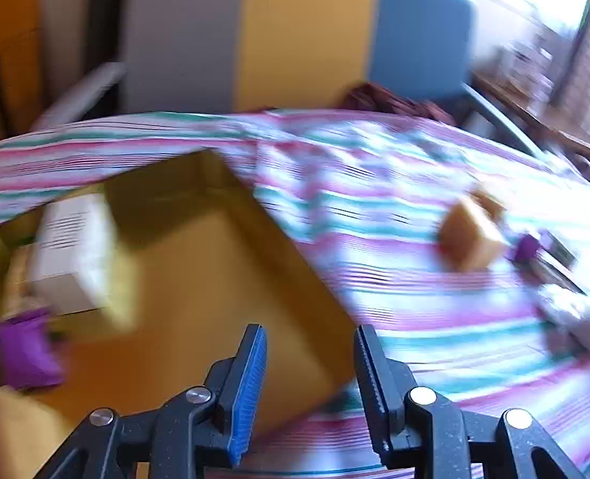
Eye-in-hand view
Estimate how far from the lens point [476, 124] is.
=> It's roughly 125.4 centimeters from the lens.
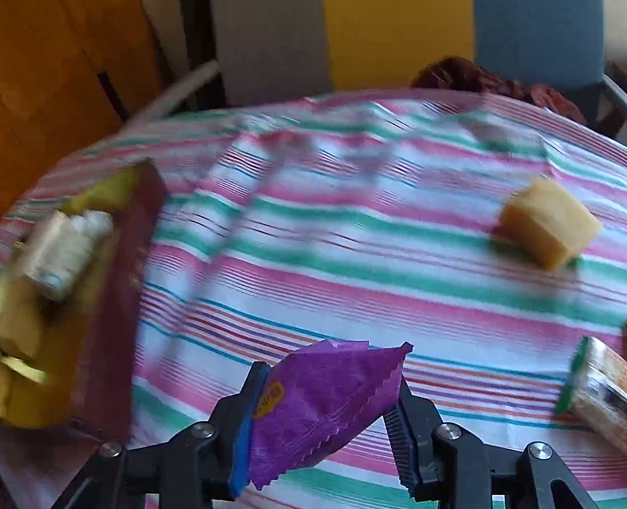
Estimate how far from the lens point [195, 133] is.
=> It's roughly 42.4 centimeters from the lens.
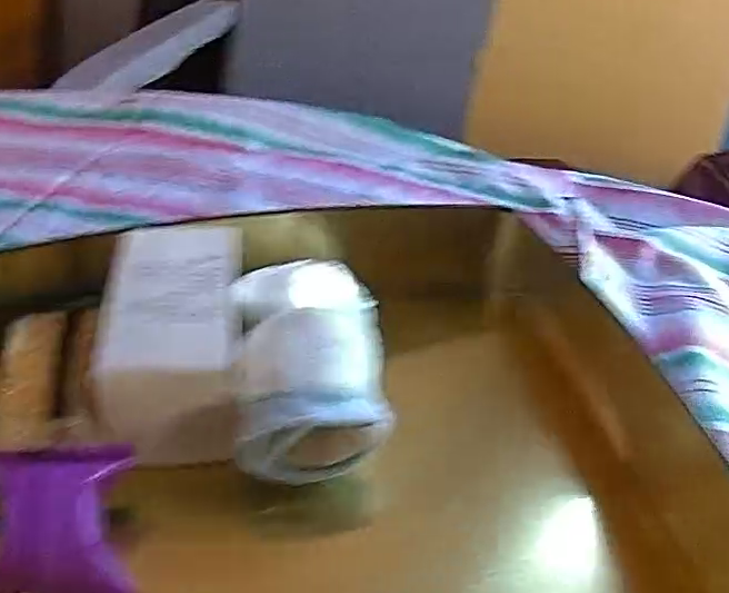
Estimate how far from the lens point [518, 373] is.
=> It's roughly 32.6 centimeters from the lens.
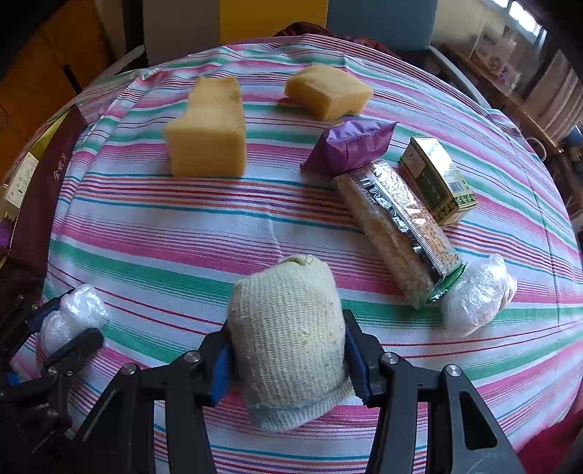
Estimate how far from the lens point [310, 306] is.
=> It's roughly 8.5 centimeters from the lens.
